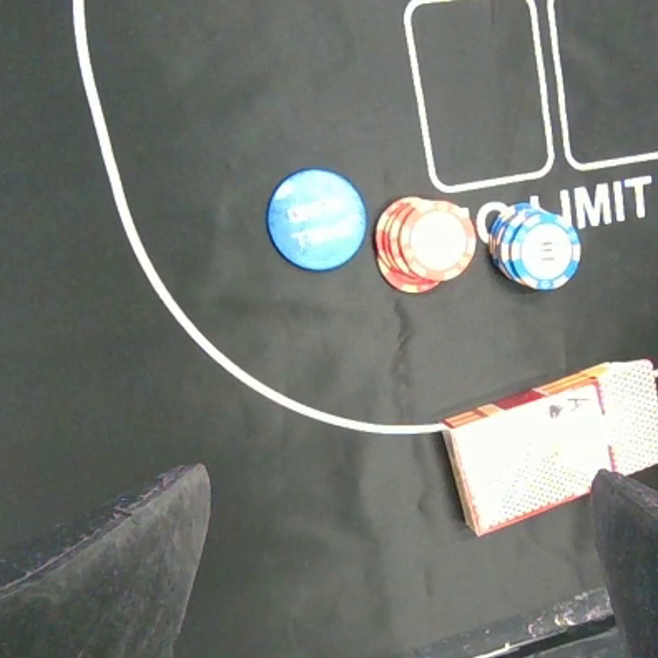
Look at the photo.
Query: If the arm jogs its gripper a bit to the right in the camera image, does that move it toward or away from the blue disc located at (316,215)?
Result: away from
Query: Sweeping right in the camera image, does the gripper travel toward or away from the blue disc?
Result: away from
